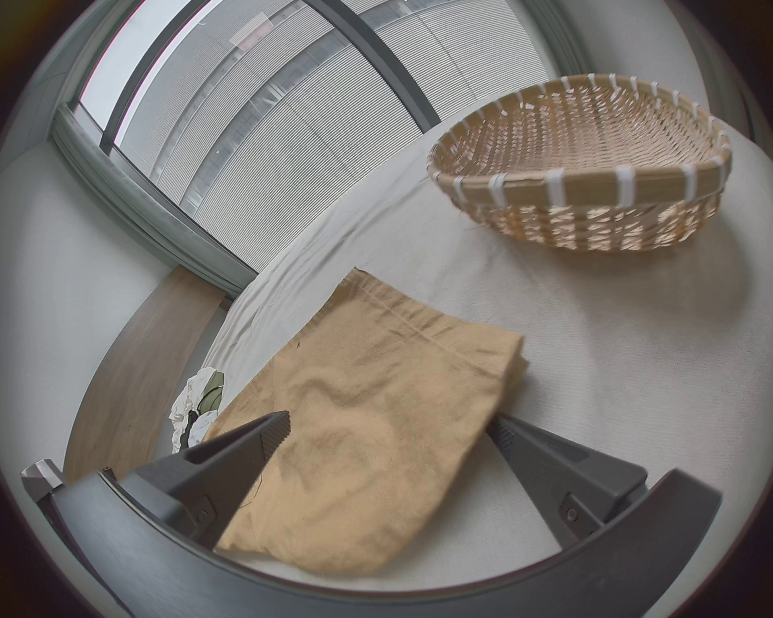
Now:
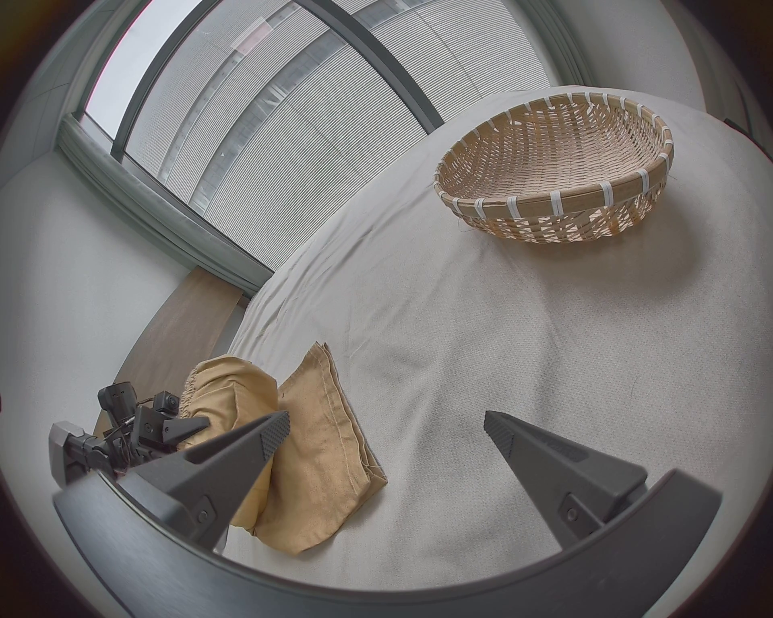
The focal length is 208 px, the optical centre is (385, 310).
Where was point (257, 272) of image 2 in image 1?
[241, 274]
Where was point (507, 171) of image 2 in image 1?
[517, 161]
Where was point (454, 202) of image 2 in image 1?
[456, 183]
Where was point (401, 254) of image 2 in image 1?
[385, 258]
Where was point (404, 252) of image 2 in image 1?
[388, 257]
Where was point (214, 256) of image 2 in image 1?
[197, 255]
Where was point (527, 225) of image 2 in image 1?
[569, 220]
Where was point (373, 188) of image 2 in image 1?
[362, 187]
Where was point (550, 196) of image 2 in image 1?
[614, 174]
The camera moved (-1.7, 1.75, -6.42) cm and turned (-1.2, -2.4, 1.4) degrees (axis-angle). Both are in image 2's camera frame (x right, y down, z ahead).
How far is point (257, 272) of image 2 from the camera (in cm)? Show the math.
Match in image 1: (241, 274)
Lens distortion: too large to triangulate
Depth by eye ≈ 128.0 cm
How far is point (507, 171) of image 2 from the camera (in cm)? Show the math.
Match in image 1: (517, 161)
Lens distortion: too large to triangulate
Depth by eye ≈ 24.9 cm
